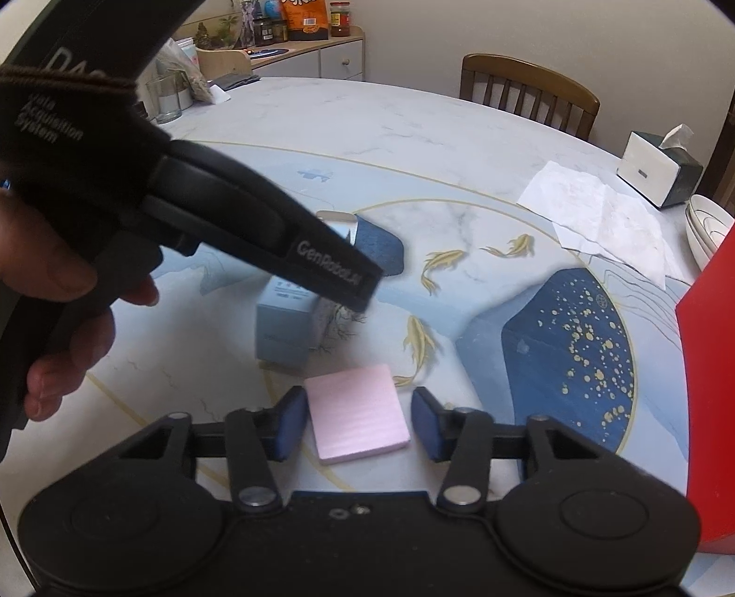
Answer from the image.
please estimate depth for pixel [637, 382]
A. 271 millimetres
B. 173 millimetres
B
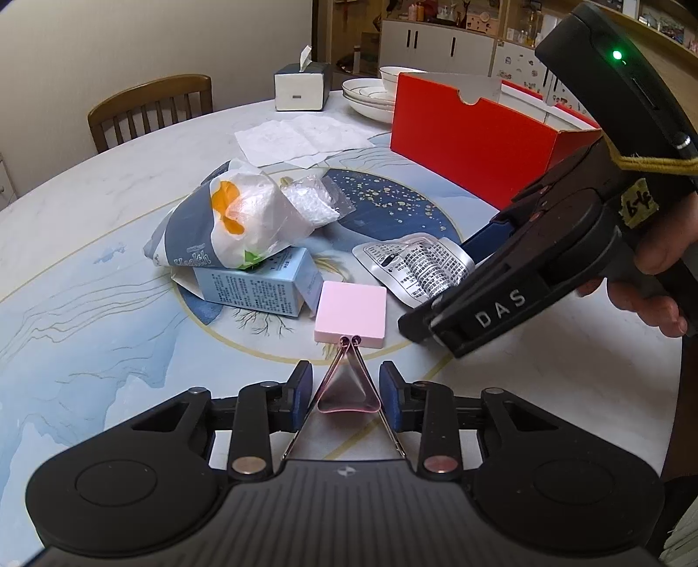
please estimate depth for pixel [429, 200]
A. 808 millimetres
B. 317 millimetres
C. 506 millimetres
B
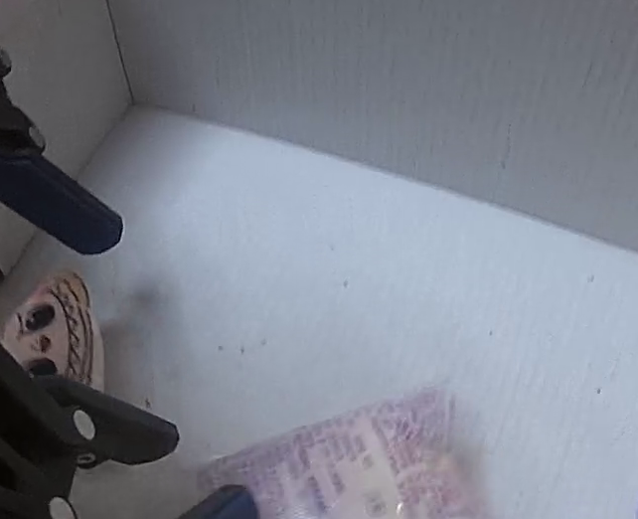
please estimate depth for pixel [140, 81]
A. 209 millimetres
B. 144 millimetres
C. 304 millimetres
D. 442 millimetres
C
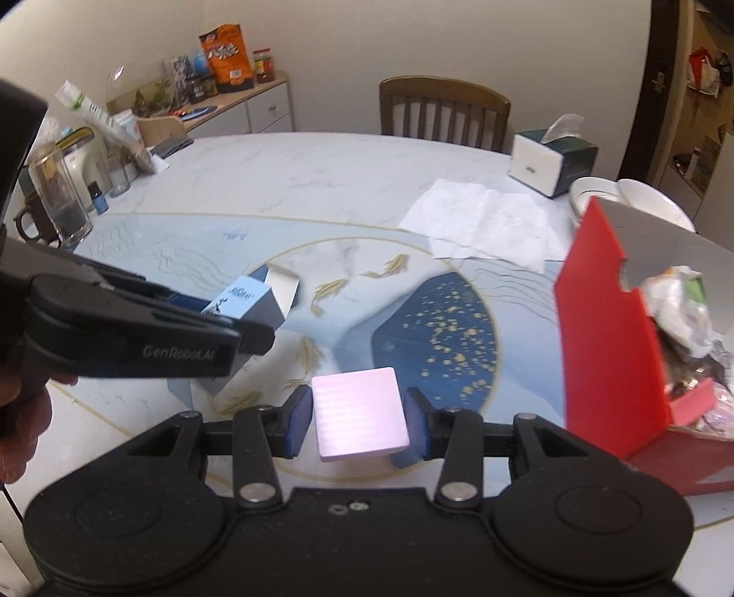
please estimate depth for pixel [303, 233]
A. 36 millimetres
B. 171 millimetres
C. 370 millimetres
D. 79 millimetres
C
